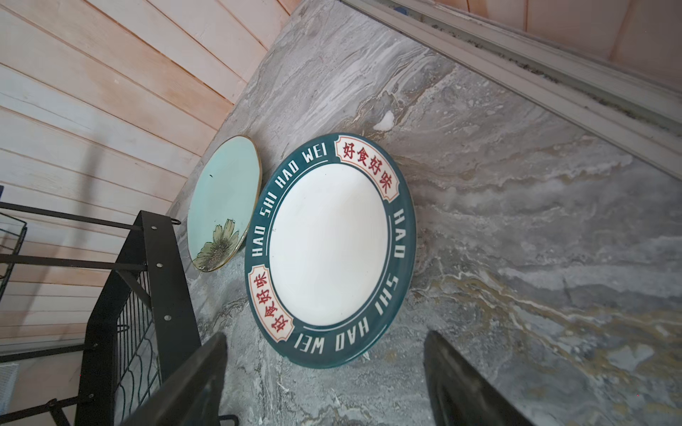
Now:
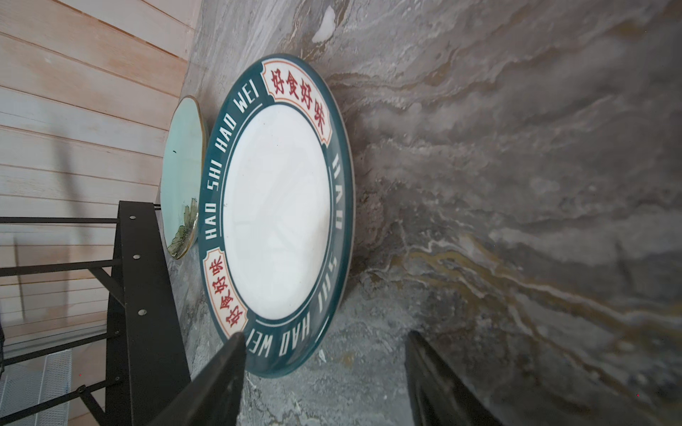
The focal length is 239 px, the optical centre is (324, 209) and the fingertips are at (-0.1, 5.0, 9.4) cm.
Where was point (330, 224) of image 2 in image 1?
[387, 254]
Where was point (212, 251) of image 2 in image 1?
[257, 267]
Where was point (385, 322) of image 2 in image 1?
[424, 326]
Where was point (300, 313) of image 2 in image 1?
[355, 318]
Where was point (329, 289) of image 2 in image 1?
[390, 298]
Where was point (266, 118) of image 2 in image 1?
[328, 171]
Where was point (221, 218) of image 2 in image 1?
[269, 240]
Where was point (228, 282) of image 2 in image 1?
[272, 294]
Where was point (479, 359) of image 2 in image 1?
[491, 346]
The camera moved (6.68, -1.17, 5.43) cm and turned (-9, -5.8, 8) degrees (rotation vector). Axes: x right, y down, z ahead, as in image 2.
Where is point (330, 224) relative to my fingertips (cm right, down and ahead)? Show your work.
In image 1: (387, 254)
Lens distortion: small
Without the rotation = (387, 254) rotated by (9, 5.8, -8) degrees = (416, 206)
Parallax in x = 416 − 330 = 86 px
Pixels from centre = 416 − 324 = 92 px
Depth = (focal length × move right − pixels from centre × move ahead) / parallax = (239 × 6.68 − 92 × 5.43) / 86 = (1596.52 − 499.56) / 86 = 1096.96 / 86 = 12.8 cm
Right of the camera = (x − centre x) × depth / focal length = (330 − 324) × 12.8 / 239 = 0.3 cm
Down from the camera = (y − centre y) × depth / focal length = (224 − 209) × 12.8 / 239 = 0.8 cm
Offset = (right, down, depth) − fingertips = (0.3, 0.8, 12.8) − (-0.1, 5.0, 9.4) = (0.4, -4.2, 3.4) cm
Between the fingers? no
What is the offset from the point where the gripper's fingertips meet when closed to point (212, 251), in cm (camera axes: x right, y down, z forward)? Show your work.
In image 1: (257, 267)
Lens distortion: small
Without the rotation = (257, 267) rotated by (9, 5.8, -8) degrees = (290, 234)
Parallax in x = 290 − 212 = 78 px
Pixels from centre = 290 − 324 = -34 px
Depth = (focal length × move right − pixels from centre × move ahead) / parallax = (239 × 6.68 − (-34) × 5.43) / 78 = (1596.52 − (-184.62)) / 78 = 1781.14 / 78 = 22.8 cm
Right of the camera ≈ -10.7 cm
Down from the camera ≈ 3.8 cm
Offset = (right, down, depth) − fingertips = (-10.7, 3.8, 22.8) − (-0.1, 5.0, 9.4) = (-10.6, -1.2, 13.4) cm
Between the fingers? no
